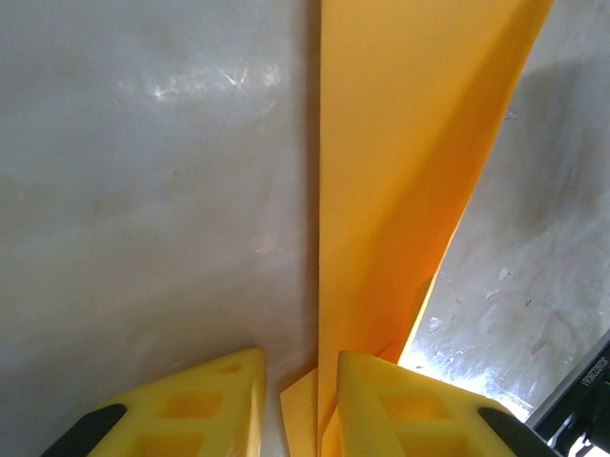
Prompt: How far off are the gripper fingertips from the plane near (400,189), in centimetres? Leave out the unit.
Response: 5

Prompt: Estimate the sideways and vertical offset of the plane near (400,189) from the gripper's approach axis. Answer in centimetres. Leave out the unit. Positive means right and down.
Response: (3, -4)

